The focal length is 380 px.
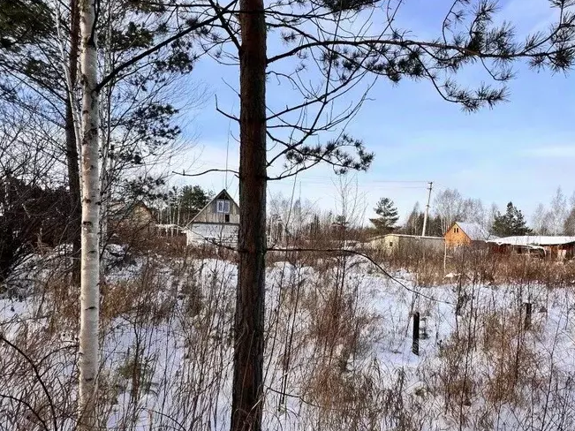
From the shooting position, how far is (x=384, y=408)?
9.13ft

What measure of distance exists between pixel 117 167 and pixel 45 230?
5.12 feet

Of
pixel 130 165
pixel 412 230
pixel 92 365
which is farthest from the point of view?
pixel 412 230

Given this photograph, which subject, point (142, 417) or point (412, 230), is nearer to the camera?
point (142, 417)

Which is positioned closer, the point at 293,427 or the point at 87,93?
the point at 87,93

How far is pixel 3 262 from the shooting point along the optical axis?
6679mm

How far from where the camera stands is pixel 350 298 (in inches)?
219

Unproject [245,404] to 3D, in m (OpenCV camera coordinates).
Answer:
(-0.24, 1.10, 2.14)

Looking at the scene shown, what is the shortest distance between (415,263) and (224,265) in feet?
27.7

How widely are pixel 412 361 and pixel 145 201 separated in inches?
232

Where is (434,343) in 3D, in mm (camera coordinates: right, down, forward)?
(2136, 1861, 5116)

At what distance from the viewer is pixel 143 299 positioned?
5.31m

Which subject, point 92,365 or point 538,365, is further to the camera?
point 538,365

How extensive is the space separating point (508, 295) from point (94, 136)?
24.2 feet

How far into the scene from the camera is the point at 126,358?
376 centimetres

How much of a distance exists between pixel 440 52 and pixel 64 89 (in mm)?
6549

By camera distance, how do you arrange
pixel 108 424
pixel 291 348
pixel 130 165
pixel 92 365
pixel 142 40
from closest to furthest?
1. pixel 92 365
2. pixel 108 424
3. pixel 291 348
4. pixel 142 40
5. pixel 130 165

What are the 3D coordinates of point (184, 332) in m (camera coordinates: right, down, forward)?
(-1.15, 1.36, 4.40)

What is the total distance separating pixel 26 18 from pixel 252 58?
326 centimetres

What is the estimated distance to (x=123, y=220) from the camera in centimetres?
762

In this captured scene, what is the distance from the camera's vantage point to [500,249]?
12959 mm

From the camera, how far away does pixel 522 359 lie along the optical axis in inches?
143

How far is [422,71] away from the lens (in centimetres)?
244
